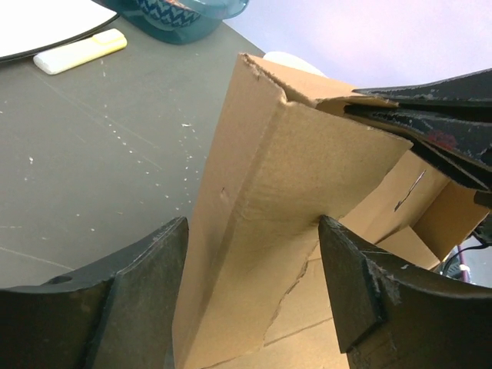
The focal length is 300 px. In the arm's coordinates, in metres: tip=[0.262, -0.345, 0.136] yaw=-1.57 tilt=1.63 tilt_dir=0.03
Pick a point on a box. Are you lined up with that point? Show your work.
Box: pixel (289, 161)
Going straight down, the gripper lands at: (251, 223)
Error right in the picture ≈ -0.008 m, ignoring height (the point only appears right of the landing spot because of the viewpoint)
Error up in the picture ≈ -0.005 m, ignoring height (the point only appears above the landing spot because of the viewpoint)
Picture right, in the arm's axes = (cos(yaw), sin(yaw)) = (cos(-1.57), sin(-1.57)) = (0.001, -1.000)
Picture up, in the arm's axes = (-sin(yaw), cos(yaw)) = (1.000, 0.001)
Move = error right × picture right + error up × picture up = -0.008 × (0.001, -1.000) + (-0.005) × (1.000, 0.001) = (-0.005, 0.008) m
Goal = tip + move = (0.262, -0.345) + (-0.005, 0.008) = (0.257, -0.337) m
Length of the move = √((-0.005)² + 0.008²) = 0.009 m
Lined up (within 0.02 m)? 0.009 < 0.02, so yes
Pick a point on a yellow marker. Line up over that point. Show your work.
Yellow marker: pixel (55, 61)
Going straight down, the gripper lands at: (251, 223)
Error right in the picture ≈ -0.175 m
Error up in the picture ≈ 0.206 m
Picture right, in the arm's axes = (cos(yaw), sin(yaw)) = (cos(-1.57), sin(-1.57)) = (0.001, -1.000)
Picture up, in the arm's axes = (-sin(yaw), cos(yaw)) = (1.000, 0.001)
Move = error right × picture right + error up × picture up = -0.175 × (0.001, -1.000) + 0.206 × (1.000, 0.001) = (0.206, 0.175) m
Goal = tip + move = (0.262, -0.345) + (0.206, 0.175) = (0.468, -0.170) m
Length of the move = √(0.206² + 0.175²) = 0.270 m
Lined up to begin with (within 0.02 m)? 0.270 ≥ 0.02, so no
